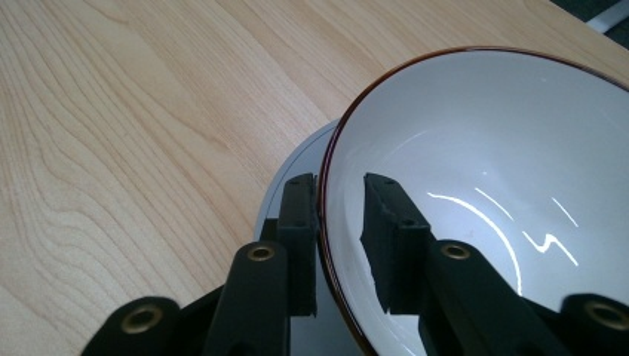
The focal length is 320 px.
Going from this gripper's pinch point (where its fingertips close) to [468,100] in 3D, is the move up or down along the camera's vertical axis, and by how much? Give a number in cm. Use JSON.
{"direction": "up", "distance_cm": 3.2}

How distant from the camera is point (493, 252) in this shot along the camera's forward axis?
133 mm

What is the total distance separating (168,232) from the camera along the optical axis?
14.5 cm

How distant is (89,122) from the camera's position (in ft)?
0.55

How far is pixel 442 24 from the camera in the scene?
21.5 centimetres

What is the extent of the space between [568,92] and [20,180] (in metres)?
0.23

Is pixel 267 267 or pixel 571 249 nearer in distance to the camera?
pixel 267 267

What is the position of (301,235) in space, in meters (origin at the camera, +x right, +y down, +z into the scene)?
(-0.003, 0.013, 0.070)

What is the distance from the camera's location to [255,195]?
0.15 meters

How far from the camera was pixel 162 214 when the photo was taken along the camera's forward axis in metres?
0.15

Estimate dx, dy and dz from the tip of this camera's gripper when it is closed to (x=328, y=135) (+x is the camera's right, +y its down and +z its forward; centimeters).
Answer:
(-0.1, -2.8, 5.5)

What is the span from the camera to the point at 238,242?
14.5 cm

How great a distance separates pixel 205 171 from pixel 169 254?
0.04 m

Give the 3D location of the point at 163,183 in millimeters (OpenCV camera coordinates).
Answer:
(-73, 3, 156)

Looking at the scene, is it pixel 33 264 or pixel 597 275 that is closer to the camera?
pixel 597 275

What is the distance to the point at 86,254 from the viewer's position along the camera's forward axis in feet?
0.46

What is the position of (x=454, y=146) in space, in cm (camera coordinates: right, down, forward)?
(5.5, -1.2, 12.5)

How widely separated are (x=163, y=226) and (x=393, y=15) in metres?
0.19

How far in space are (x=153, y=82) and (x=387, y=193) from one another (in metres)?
0.16

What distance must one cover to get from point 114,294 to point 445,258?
13.3cm

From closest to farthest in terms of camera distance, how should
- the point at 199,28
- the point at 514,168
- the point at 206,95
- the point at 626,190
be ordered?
the point at 626,190, the point at 514,168, the point at 206,95, the point at 199,28

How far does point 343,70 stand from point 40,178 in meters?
0.17

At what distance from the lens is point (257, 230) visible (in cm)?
14.5

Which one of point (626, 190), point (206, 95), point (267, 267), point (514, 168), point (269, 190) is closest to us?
point (267, 267)

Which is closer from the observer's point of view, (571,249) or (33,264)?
(571,249)

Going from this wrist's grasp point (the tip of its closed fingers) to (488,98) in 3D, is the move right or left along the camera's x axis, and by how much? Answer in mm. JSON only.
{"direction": "right", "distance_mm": 49}

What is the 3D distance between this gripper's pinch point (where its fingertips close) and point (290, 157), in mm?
55
